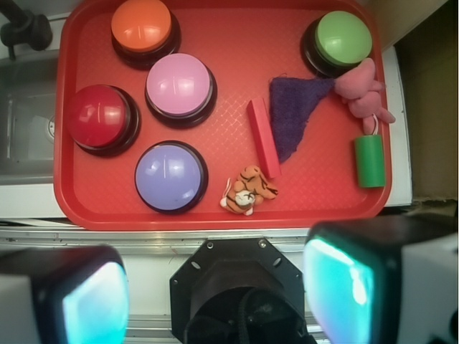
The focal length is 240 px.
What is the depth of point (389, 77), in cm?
30.3
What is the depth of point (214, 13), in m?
0.30
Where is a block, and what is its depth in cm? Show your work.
Position in the image: (263, 138)
Edge pixels: (253, 98), (273, 178)
Span in the image = √((273 − 253)² + (178 − 98)²) = 82 px
Physical span ≈ 9.1 cm
Depth = focal length × physical span / span in the image = 240 × 9.1 / 82 = 26.6 cm
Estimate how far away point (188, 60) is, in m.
0.26
